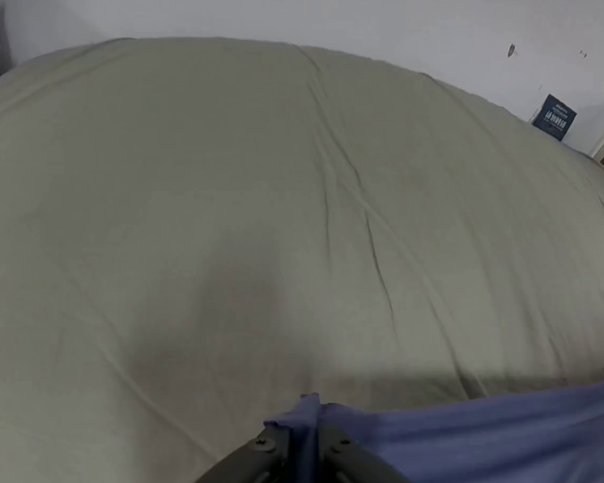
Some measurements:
The camera sees the surface at <311, 310> at a depth of 19 cm.
From the lens, the surface at <468, 270> is about 25 cm away.
The image puts the surface at <445, 96> at a depth of 60 cm.
The real-world distance between the surface at <445, 96> and the surface at <570, 294> is approximately 52 cm.
Measured from the camera, the surface at <279, 170> is 28 cm away.
The distance of the surface at <257, 453> from the surface at <311, 310> is about 12 cm.
Of the surface at <570, 294> and the surface at <257, 453>, the more distant from the viewpoint is the surface at <570, 294>.
Measured point to point, the surface at <279, 170> and the surface at <524, 146> are 59 cm apart.
